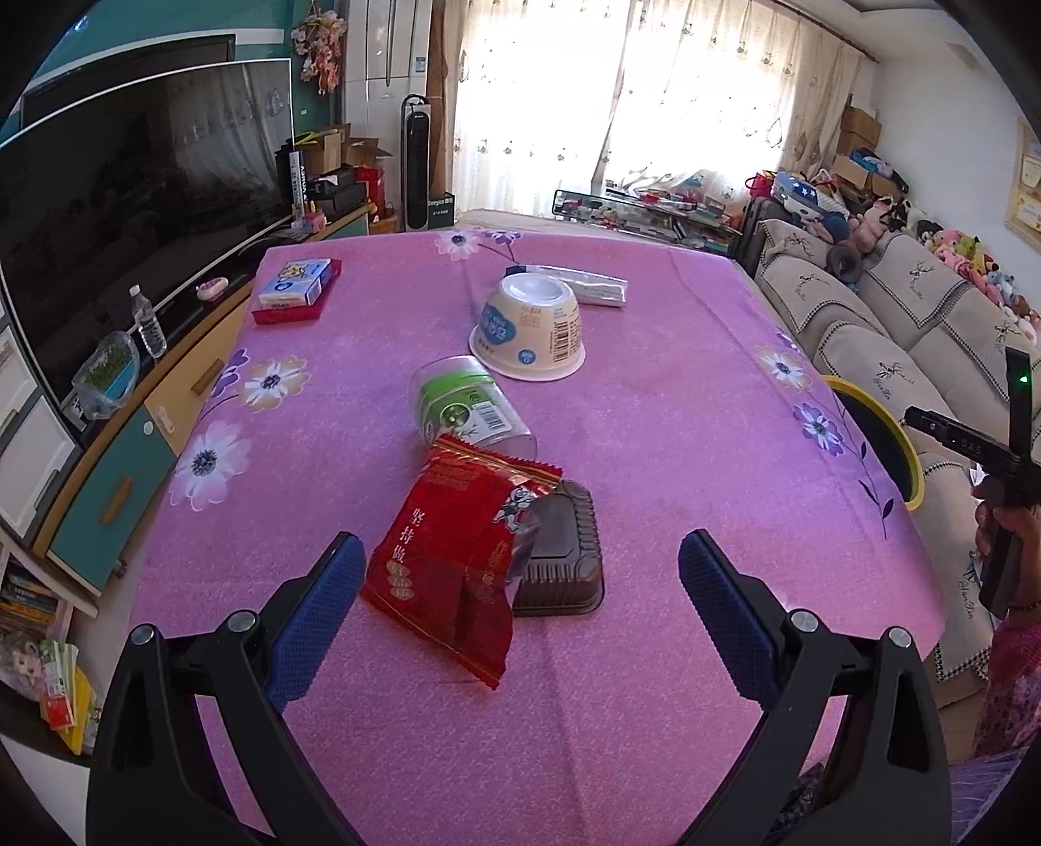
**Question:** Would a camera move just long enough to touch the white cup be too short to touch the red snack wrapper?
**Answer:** No.

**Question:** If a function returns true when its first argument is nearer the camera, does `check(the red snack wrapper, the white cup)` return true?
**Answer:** Yes.

